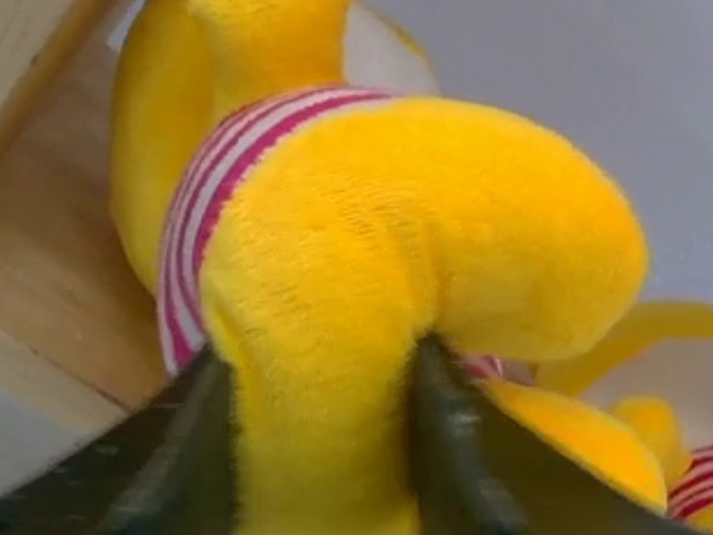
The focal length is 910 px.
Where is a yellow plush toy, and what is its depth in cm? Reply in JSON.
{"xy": [315, 218], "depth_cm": 13.1}
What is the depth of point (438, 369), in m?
0.13
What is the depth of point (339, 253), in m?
0.13
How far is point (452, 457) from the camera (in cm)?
10.1
